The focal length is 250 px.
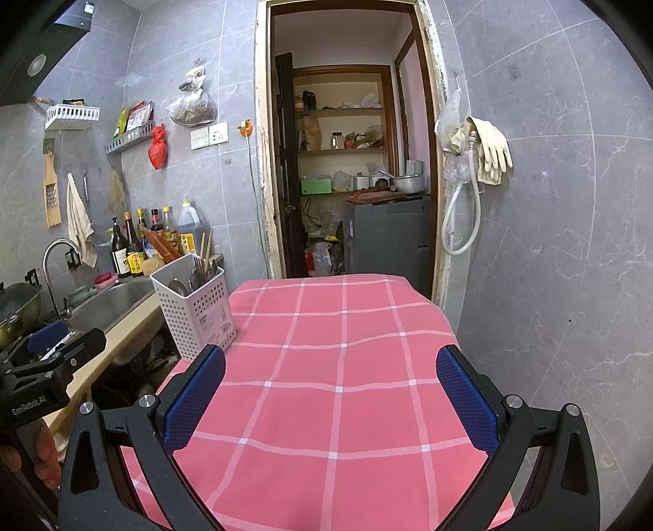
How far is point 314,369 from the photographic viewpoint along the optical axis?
366mm

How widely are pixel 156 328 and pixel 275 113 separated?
0.943 m

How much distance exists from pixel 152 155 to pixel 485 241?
4.518 ft

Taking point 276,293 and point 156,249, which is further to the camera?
point 156,249

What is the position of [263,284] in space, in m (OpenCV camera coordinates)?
(-0.170, 0.023, 0.652)

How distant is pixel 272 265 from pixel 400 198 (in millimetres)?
788

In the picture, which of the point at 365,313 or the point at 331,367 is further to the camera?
the point at 365,313

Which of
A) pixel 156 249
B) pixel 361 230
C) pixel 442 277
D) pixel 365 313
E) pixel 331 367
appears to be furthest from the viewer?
pixel 361 230

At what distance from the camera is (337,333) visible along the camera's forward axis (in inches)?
18.04

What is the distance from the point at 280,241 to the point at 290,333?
63.4 centimetres

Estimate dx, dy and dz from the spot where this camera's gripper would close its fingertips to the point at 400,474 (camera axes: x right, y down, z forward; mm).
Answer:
(73, 167, 60)

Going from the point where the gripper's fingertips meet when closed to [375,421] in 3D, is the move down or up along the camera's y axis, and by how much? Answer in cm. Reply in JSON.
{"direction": "down", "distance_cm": 13.9}

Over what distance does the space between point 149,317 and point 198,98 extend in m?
0.802

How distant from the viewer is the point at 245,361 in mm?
390

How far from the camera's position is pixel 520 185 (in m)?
0.560

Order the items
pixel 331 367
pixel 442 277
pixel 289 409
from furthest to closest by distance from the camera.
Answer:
pixel 442 277 > pixel 331 367 > pixel 289 409

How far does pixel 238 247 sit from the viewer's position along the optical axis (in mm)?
992

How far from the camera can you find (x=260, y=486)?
0.181 metres

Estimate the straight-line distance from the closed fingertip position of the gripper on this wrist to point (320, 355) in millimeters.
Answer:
290

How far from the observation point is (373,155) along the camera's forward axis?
81.76 inches

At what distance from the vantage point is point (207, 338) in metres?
0.372

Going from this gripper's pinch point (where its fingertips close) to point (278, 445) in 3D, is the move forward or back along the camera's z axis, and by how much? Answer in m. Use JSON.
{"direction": "forward", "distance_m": 0.104}

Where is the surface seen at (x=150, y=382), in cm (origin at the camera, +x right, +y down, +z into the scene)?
(-70.0, 42.3, 74.1)

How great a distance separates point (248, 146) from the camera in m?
0.843

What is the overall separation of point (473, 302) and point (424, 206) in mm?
609

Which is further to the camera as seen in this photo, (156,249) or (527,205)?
(156,249)

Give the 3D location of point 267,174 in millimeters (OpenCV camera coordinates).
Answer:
(-232, -391, 894)
